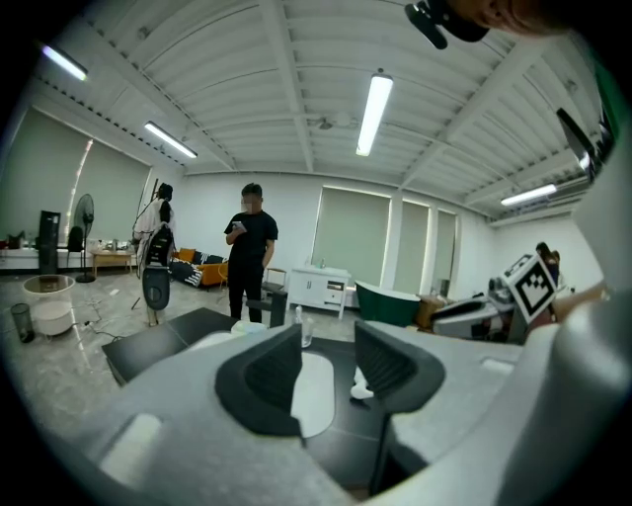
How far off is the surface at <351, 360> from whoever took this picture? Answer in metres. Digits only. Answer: 0.42
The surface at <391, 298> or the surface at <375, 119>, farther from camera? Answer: surface at <391, 298>
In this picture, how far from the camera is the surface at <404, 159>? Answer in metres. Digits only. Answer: 2.09
